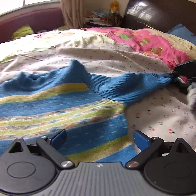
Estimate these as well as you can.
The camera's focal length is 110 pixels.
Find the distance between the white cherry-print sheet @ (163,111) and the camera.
23.3 centimeters
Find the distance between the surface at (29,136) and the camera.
15.5 centimeters
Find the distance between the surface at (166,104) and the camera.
25.2 centimeters
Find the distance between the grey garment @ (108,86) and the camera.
25.9 centimeters
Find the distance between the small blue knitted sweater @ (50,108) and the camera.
20.6 centimeters
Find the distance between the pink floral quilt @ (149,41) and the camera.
58.3 centimeters
